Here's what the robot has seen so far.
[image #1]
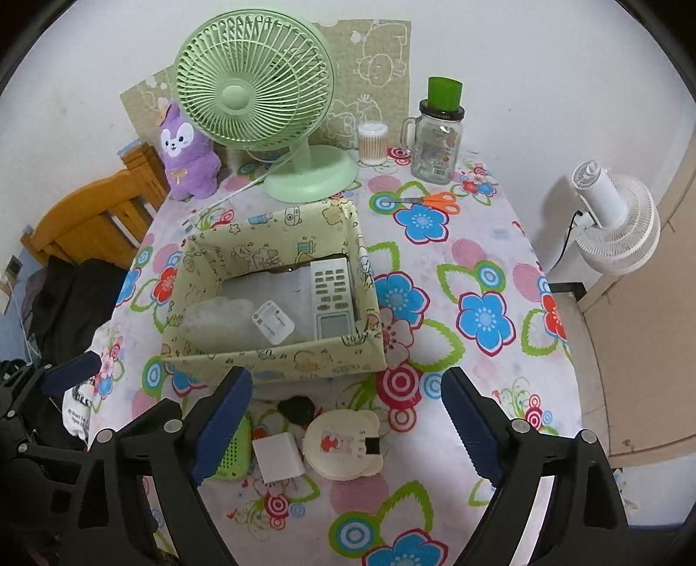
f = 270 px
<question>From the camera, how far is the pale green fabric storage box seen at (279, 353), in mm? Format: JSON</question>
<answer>{"answer_mm": 191}</answer>
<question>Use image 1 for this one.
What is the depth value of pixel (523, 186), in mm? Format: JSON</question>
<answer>{"answer_mm": 558}</answer>
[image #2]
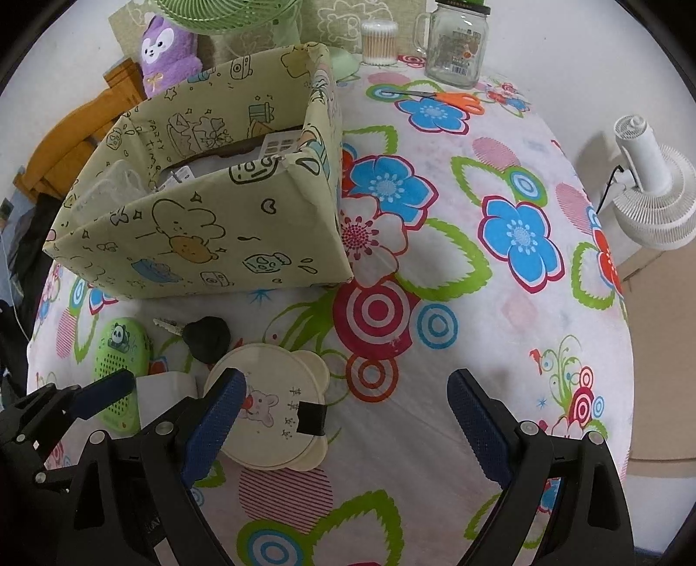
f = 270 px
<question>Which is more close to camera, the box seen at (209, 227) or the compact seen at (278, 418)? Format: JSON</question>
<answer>{"answer": "box"}</answer>
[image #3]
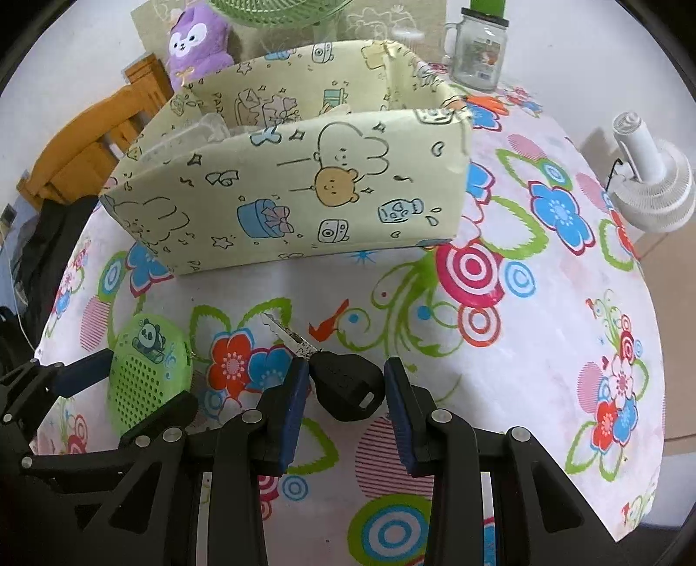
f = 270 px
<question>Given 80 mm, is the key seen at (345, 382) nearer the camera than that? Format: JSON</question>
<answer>{"answer": false}</answer>
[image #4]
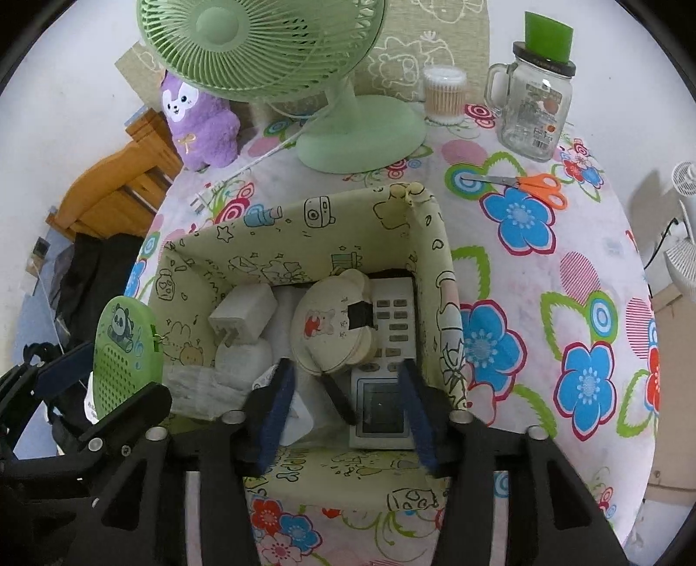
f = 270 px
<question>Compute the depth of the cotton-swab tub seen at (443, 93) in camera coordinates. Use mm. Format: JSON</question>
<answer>{"answer_mm": 241}</answer>
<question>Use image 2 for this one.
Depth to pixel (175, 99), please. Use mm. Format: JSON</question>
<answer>{"answer_mm": 141}</answer>
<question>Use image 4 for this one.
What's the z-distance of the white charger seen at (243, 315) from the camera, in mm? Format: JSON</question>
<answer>{"answer_mm": 186}</answer>
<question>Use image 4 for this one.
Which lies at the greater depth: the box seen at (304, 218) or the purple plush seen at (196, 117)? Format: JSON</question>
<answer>{"answer": "purple plush"}</answer>
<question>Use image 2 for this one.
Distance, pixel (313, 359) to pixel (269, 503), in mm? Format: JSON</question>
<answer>{"answer_mm": 95}</answer>
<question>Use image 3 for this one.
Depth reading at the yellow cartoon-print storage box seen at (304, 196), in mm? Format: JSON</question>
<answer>{"answer_mm": 116}</answer>
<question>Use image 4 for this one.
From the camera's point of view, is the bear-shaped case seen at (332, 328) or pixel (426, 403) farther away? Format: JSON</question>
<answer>{"answer": "bear-shaped case seen at (332, 328)"}</answer>
